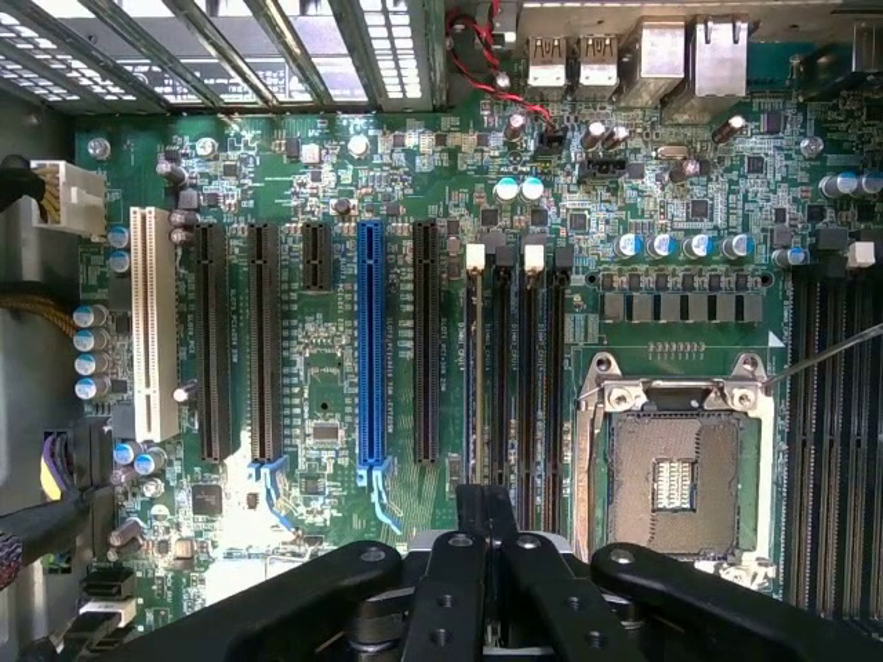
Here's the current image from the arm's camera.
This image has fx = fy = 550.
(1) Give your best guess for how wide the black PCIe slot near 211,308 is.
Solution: roughly 12 millimeters
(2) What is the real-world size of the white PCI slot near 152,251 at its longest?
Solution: roughly 85 millimeters
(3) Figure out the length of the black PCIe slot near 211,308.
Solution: roughly 88 millimeters
